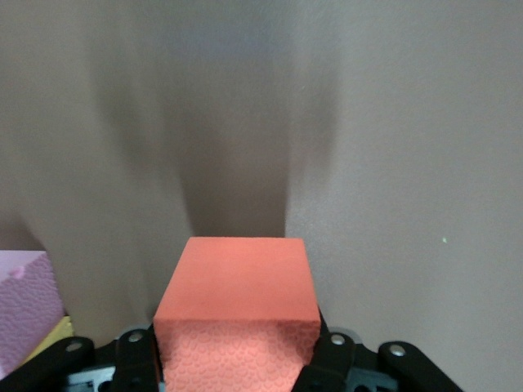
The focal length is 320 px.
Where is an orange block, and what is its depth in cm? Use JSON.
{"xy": [237, 318], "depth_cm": 11.6}
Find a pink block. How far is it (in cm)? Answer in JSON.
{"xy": [31, 308], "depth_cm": 21.8}
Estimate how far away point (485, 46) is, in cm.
17.7
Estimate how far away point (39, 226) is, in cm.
22.7
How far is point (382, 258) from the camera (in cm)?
22.3
